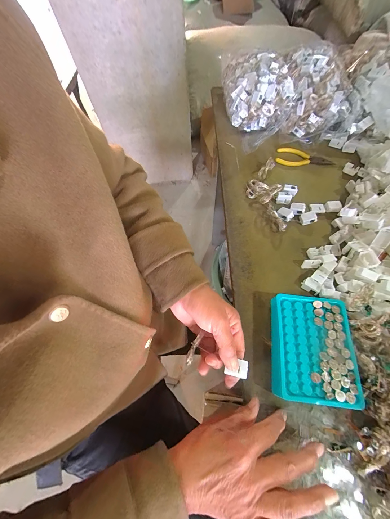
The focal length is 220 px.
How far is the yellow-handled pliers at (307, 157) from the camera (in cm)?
47.6
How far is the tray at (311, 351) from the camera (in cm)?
29.5
